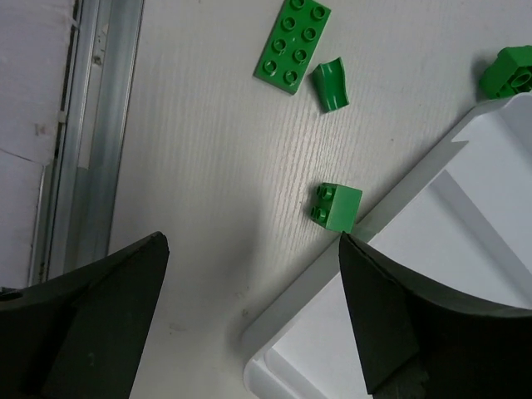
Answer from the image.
Sweeping the gripper from the image's left edge toward its right edge, which object does it meet first, the green lego at pixel (302,20) or the green brick at pixel (507,78)? Answer: the green lego
To lose sight of the green brick at pixel (507,78) as quickly as possible by panning, which way should the camera go, right or left? Answer: left
